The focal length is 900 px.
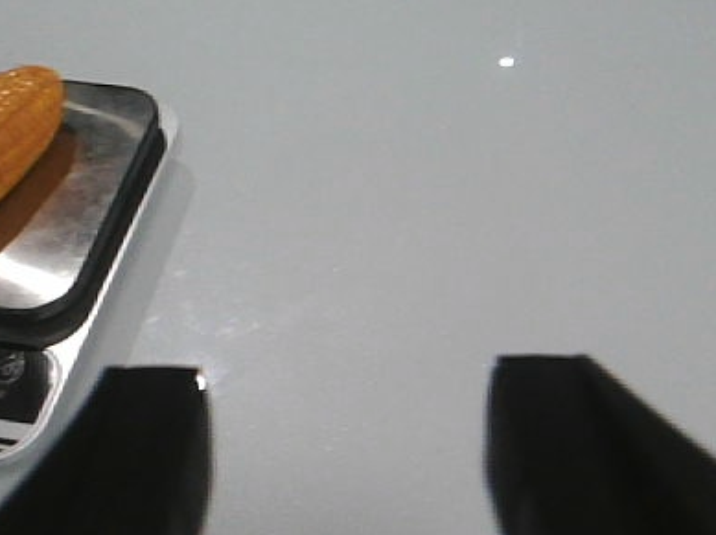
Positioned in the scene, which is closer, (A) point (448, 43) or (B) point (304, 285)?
(B) point (304, 285)

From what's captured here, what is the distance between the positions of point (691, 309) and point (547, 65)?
0.18 m

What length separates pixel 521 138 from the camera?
0.47m

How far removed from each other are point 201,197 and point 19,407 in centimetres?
14.2

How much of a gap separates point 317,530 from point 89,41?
33.3 cm

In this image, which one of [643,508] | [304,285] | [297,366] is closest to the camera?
[643,508]

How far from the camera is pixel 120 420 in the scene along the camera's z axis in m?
0.10

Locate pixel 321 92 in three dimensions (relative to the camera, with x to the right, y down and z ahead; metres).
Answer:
(-0.020, -0.097, 0.497)

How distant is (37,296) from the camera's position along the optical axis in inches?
14.10

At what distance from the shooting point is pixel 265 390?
374 millimetres

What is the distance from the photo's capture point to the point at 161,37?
532 millimetres

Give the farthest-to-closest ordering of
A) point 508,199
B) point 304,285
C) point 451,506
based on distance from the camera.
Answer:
point 508,199, point 304,285, point 451,506

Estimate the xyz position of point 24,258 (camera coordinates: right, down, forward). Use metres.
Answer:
(-0.137, -0.004, 0.371)

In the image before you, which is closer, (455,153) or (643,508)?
(643,508)

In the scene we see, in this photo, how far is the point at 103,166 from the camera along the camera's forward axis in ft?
1.33

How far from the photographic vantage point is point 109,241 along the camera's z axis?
386mm

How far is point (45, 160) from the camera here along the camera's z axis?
1.334ft

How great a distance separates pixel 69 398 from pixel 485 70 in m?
0.29

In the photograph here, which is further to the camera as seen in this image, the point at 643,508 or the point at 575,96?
the point at 575,96

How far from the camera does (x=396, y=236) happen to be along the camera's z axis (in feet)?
1.41

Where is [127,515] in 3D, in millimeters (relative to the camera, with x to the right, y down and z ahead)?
(-21, 23, 85)

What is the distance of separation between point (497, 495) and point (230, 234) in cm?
33.0

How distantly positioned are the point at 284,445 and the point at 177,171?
0.540 feet
